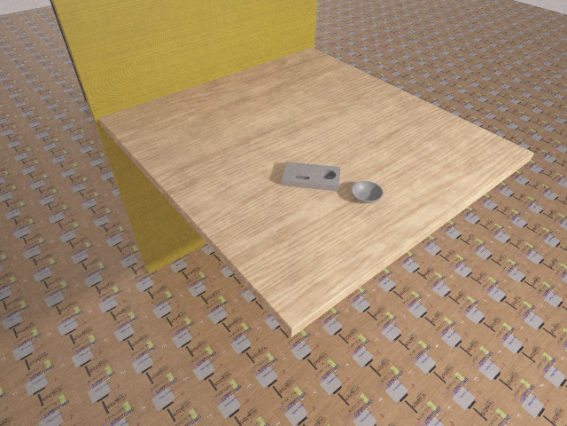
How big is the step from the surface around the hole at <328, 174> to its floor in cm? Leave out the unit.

1.8

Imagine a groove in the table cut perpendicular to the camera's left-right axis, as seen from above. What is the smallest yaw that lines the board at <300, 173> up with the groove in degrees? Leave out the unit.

82

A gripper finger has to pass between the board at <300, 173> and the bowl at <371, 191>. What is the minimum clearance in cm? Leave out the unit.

3.1

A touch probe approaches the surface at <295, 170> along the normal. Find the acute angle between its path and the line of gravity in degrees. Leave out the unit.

1

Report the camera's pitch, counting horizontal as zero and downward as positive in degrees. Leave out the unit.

44

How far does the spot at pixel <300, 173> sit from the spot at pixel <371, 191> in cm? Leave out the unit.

18.2

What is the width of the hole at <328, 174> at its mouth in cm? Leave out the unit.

3.8

